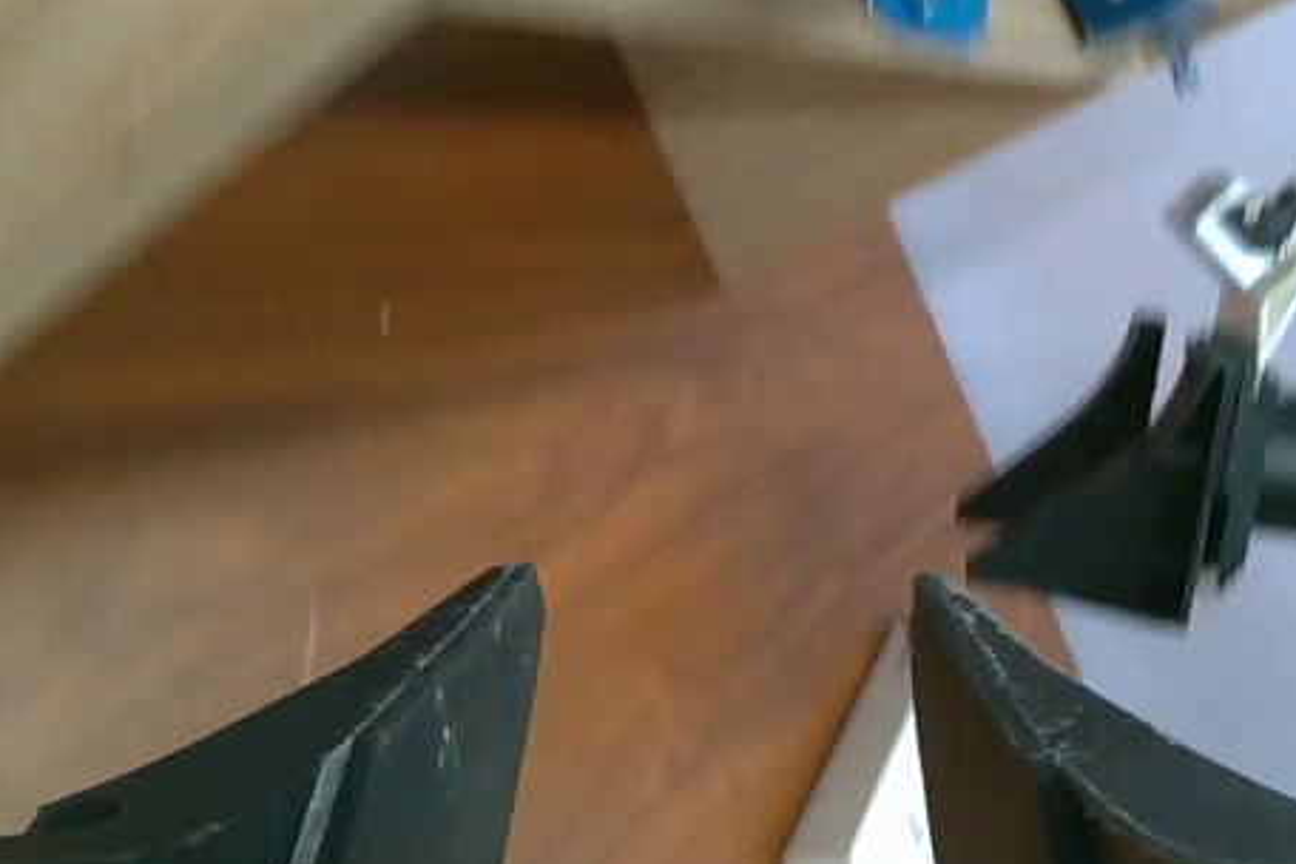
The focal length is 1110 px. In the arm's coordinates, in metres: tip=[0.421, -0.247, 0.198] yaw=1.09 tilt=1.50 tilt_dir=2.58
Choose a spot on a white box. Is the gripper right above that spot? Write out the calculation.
White box: at (873, 856)
Where the gripper would land: (98, 833)
Offset right in the picture: about 0.262 m
Offset up in the picture: about 0.042 m, after correcting for the viewing angle (in raw pixels, the point is below the landing spot)
Picture right, in the arm's axes = (cos(yaw), sin(yaw)) = (cos(1.09), sin(1.09)) = (0.462, 0.887)
Picture up, in the arm's axes = (-sin(yaw), cos(yaw)) = (-0.887, 0.462)
Move = offset right * picture right + offset up * picture up = 0.262 * (0.462, 0.887) + 0.042 * (-0.887, 0.462) = (0.084, 0.252) m
Target = tip + move = (0.421, -0.247) + (0.084, 0.252) = (0.505, 0.005) m
Length of the move = sqrt(0.084^2 + 0.252^2) = 0.266 m
Lined up (within 0.02 m)? 0.266 >= 0.02, so no
